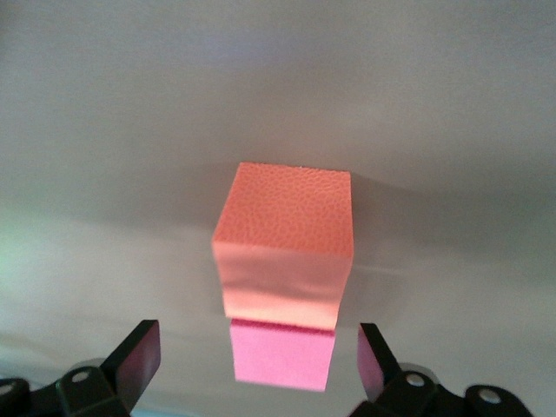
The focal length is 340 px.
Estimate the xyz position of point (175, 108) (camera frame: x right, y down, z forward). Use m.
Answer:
(-0.052, -0.051, 0.165)

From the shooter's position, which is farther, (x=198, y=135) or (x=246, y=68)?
(x=198, y=135)

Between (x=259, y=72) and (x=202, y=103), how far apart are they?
33 mm

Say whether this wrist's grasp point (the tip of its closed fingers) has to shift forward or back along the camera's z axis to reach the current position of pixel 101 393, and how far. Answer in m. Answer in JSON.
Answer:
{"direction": "back", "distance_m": 0.069}

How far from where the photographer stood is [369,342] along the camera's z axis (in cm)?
13.2

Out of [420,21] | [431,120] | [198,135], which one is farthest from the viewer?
[198,135]

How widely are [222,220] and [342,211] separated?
0.055 metres

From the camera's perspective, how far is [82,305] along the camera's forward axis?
0.317 m

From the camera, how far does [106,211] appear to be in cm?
22.3

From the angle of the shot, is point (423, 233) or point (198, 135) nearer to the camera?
point (198, 135)

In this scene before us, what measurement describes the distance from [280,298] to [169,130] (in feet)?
0.337

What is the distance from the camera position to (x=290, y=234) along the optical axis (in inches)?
5.73

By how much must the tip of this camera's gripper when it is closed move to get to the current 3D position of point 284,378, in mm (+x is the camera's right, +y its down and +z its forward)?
(13, 42, 46)

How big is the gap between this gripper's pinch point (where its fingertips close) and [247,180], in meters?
0.079

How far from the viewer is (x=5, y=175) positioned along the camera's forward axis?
0.693ft

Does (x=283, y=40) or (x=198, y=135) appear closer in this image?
(x=283, y=40)

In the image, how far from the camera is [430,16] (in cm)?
12.6

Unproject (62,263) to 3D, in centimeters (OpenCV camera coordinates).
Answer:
(-17.8, 4.2, 27.2)

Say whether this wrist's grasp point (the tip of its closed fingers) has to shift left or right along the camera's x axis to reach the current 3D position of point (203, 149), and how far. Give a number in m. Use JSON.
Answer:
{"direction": "left", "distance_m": 0.031}

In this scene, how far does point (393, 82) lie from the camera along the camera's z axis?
14.4 cm

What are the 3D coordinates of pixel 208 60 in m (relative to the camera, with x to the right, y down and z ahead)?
(-0.032, -0.067, 0.147)

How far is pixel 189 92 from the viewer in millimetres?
159

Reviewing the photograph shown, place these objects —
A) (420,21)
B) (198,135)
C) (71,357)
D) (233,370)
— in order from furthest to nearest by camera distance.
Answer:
(71,357) → (233,370) → (198,135) → (420,21)

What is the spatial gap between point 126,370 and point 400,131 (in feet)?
0.495

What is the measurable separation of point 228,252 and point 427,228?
0.398 ft

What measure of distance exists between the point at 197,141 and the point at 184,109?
1.8 cm

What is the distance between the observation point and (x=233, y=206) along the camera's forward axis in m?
0.156
